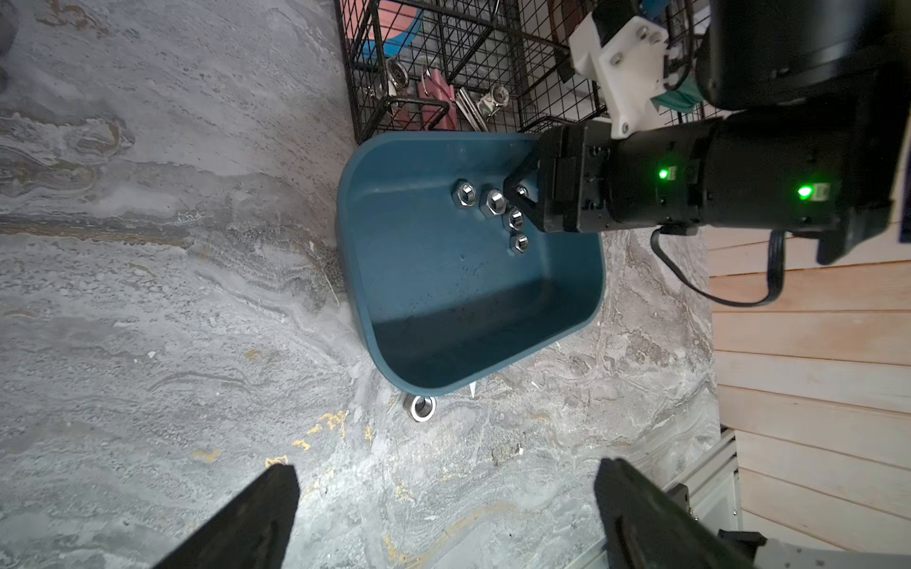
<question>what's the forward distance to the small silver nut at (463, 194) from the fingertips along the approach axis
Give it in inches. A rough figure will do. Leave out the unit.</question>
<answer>9</answer>
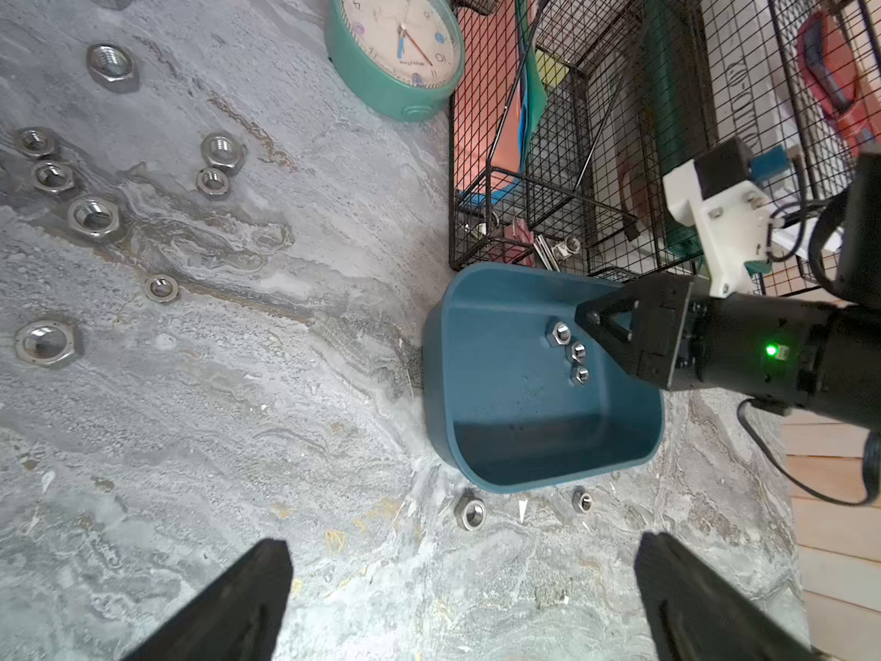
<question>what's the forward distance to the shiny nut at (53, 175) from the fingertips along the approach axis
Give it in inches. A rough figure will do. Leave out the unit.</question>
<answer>7</answer>
